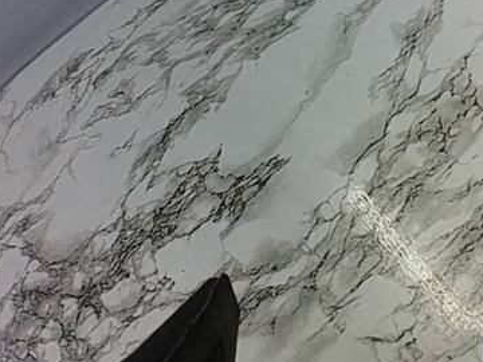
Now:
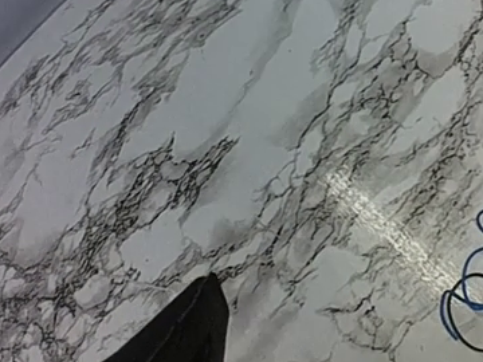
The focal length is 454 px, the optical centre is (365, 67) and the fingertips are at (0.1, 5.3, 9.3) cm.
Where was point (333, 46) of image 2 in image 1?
[393, 74]
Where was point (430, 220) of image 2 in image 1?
[478, 258]
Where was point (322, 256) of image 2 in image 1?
[368, 285]
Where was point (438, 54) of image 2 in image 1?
out of view
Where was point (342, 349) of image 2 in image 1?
out of view
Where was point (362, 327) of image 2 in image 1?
[402, 358]
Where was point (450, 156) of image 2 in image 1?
out of view
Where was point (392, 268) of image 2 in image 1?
[437, 302]
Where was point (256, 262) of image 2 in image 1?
[299, 284]
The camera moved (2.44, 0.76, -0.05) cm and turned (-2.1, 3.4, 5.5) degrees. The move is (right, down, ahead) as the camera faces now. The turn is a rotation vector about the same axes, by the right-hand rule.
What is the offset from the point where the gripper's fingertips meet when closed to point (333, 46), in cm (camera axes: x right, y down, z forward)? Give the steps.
In image 1: (393, 74)
Lens distortion: small
With the camera's turn undone = (393, 74) rotated by (2.1, -3.4, -5.5) degrees = (366, 56)
Shift in x = 366 - 333 = 33 px
Pixels from centre = 366 - 365 = 1 px
Depth = (focal length · move right - pixels from centre · move ahead) / shift = (454 · 2.44 - 1 · (-0.05)) / 33 = (1107.76 - (-0.05)) / 33 = 1107.81 / 33 = 33.6 cm
Right of the camera = (x - centre x) · depth / focal length = (333 - 365) · 33.6 / 454 = -2.4 cm
Down from the camera = (y - centre y) · depth / focal length = (46 - 67) · 33.6 / 454 = -1.6 cm
Offset = (right, down, depth) - fingertips = (-2.4, -1.6, 33.6) - (0.1, 5.3, 9.3) = (-2.5, -6.9, 24.3) cm
Would closing now pinch that exact spot? no
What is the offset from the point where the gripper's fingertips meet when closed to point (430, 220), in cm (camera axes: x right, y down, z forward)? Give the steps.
In image 1: (478, 258)
Lens distortion: too large to triangulate
Depth ≈ 25.5 cm
Right of the camera ≈ 3.8 cm
Down from the camera ≈ 9.0 cm
Offset = (right, down, depth) - fingertips = (3.8, 9.0, 25.5) - (0.1, 5.3, 9.3) = (3.7, 3.7, 16.2) cm
Would closing now pinch that exact spot? no
